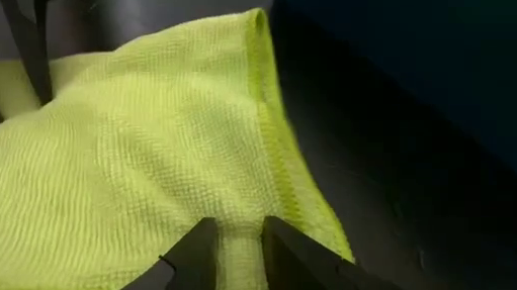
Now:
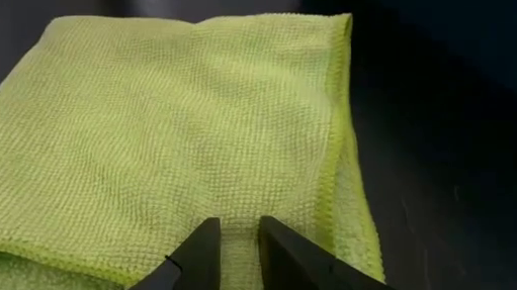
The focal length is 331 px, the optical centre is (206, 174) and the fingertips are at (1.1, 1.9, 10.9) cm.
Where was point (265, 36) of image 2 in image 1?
[184, 47]
